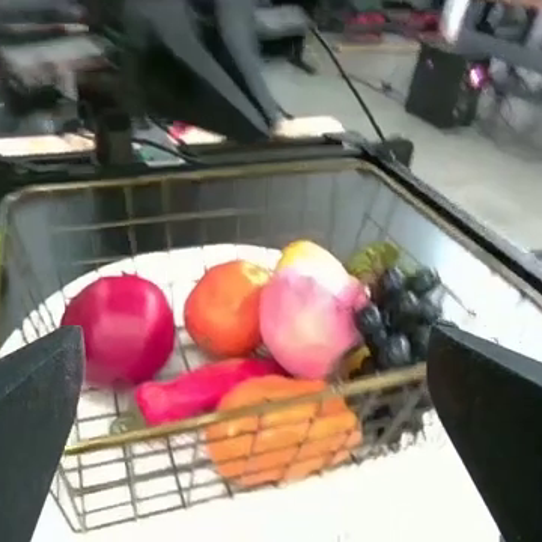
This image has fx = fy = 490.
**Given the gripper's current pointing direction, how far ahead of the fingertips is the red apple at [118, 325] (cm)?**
18.9 cm

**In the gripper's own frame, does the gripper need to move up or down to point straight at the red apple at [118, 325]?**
Down

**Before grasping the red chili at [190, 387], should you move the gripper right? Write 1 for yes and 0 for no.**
0

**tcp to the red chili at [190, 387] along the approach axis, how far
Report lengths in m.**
0.181 m

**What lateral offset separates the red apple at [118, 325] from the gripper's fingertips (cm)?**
Left by 7.6 cm

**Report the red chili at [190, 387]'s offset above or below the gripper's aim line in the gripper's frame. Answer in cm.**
Down by 13.3 cm

